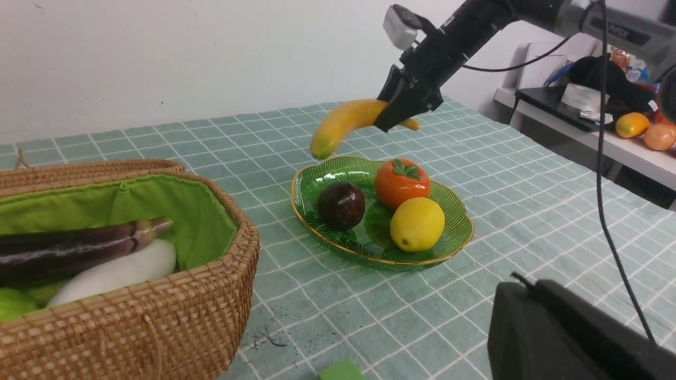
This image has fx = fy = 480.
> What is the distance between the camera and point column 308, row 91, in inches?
Roughly 37.5 in.
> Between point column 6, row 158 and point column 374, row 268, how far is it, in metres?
About 0.515 m, straight-line.
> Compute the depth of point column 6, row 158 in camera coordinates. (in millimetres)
Close to 644 mm.
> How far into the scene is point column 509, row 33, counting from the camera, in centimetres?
Looks like 127.8 cm.
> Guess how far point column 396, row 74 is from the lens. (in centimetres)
63.1 cm or so.
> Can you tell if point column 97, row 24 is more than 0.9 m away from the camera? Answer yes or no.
No.
